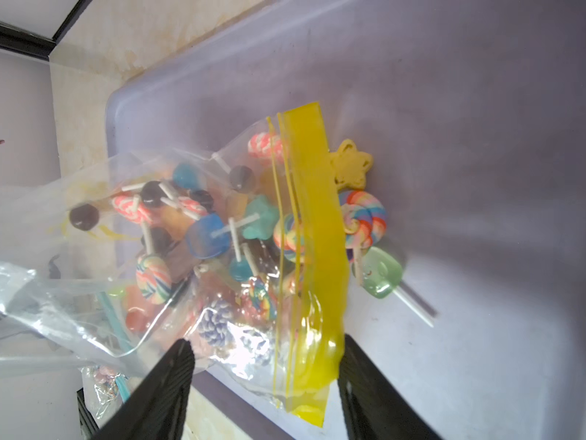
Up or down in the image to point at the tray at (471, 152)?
up
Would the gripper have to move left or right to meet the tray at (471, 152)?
right
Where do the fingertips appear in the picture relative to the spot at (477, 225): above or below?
below
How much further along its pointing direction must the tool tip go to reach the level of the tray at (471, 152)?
about 37 mm
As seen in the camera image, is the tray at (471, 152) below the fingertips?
no
